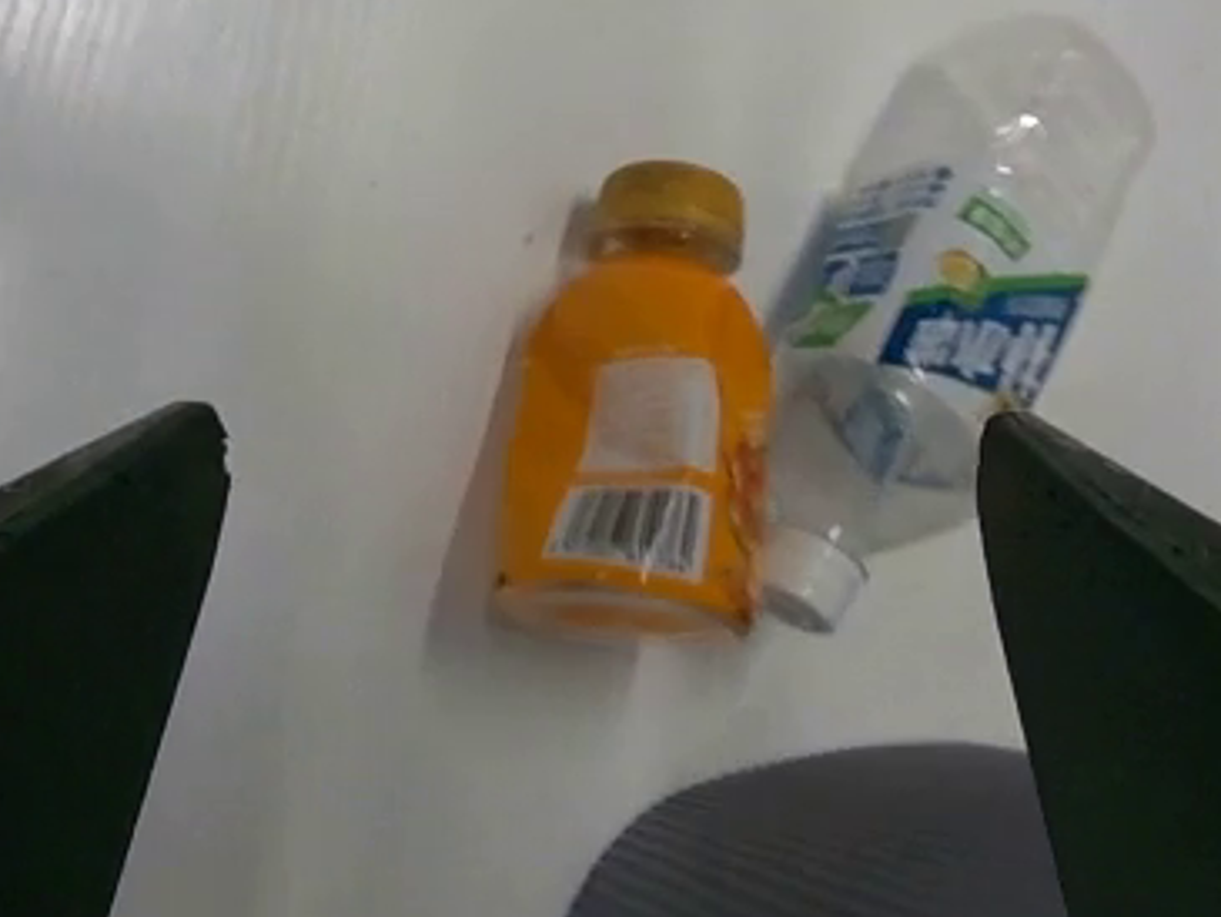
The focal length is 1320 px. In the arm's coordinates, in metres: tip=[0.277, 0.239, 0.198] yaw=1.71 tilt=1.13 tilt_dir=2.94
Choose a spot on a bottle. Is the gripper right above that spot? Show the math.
Bottle: at (968, 225)
Going straight down, the gripper lands at: (168, 448)
Gap right in the image: about 0.191 m
Gap up in the image: about 0.062 m
Image right, in the arm's axes = (cos(yaw), sin(yaw)) = (cos(1.71), sin(1.71)) = (-0.139, 0.990)
Image up, in the arm's axes = (-sin(yaw), cos(yaw)) = (-0.990, -0.139)
Move = gap right * image right + gap up * image up = 0.191 * (-0.139, 0.990) + 0.062 * (-0.990, -0.139) = (-0.088, 0.180) m
Target = tip + move = (0.277, 0.239) + (-0.088, 0.180) = (0.189, 0.419) m
Distance to move = sqrt((-0.088)^2 + 0.180^2) = 0.200 m
Lined up (within 0.02 m)? 0.200 >= 0.02, so no
